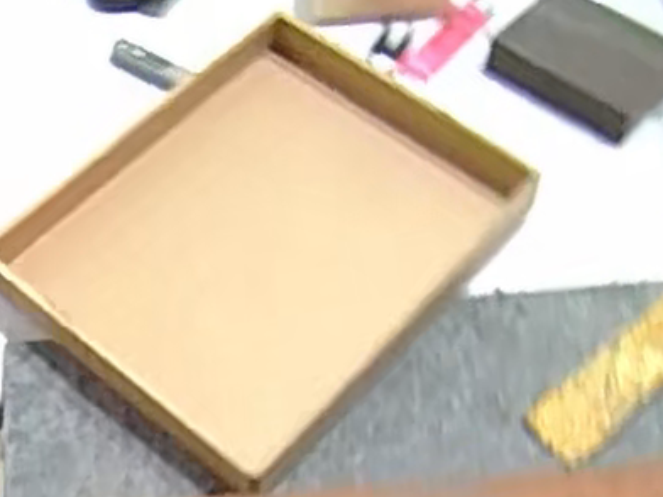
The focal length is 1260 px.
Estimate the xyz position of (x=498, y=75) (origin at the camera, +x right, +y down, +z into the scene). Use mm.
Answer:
(95, -99, 725)

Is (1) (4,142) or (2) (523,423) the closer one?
(2) (523,423)

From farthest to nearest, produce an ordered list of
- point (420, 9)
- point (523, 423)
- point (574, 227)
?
point (420, 9)
point (574, 227)
point (523, 423)

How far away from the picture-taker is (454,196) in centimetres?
67.4

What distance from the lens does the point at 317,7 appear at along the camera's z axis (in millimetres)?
742

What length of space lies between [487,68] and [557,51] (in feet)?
0.134

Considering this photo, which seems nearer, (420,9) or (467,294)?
(467,294)

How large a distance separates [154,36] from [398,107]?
16.9 centimetres

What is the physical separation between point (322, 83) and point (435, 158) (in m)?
0.074

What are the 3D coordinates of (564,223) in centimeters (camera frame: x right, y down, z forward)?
(12.1, -1.3, 66.1)

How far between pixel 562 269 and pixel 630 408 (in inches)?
3.24

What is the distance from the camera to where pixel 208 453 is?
0.563 metres

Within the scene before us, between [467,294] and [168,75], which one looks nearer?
[467,294]

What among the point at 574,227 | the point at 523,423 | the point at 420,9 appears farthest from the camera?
the point at 420,9

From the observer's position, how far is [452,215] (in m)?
0.671

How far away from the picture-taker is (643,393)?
0.602 metres

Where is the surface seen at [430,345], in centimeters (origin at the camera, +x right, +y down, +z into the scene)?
(4.9, 4.8, 62.4)

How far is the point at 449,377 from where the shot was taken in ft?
2.011

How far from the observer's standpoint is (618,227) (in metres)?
0.662

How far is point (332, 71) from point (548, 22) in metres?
0.127

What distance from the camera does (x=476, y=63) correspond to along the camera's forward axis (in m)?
0.728

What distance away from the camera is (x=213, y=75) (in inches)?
26.90

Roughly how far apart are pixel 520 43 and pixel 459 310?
0.173 m
